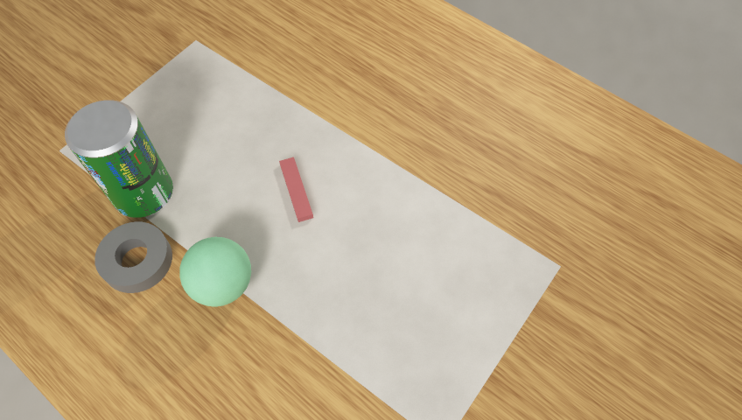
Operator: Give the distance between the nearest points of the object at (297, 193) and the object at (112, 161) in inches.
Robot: 5 inches
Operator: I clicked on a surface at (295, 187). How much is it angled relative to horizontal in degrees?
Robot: 0°
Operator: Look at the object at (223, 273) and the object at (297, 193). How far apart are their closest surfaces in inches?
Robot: 3 inches
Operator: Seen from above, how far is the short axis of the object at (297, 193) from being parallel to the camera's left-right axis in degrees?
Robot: 19°
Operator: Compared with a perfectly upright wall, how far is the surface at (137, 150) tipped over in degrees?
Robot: 0°
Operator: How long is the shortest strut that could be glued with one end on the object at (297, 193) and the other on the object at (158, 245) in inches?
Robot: 5 inches
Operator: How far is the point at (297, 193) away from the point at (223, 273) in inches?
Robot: 5 inches
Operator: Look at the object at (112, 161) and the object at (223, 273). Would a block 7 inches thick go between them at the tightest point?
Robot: No
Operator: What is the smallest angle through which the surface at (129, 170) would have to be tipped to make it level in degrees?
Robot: 90°
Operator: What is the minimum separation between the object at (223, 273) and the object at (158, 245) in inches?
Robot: 1 inch
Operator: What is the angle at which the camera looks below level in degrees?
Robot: 61°
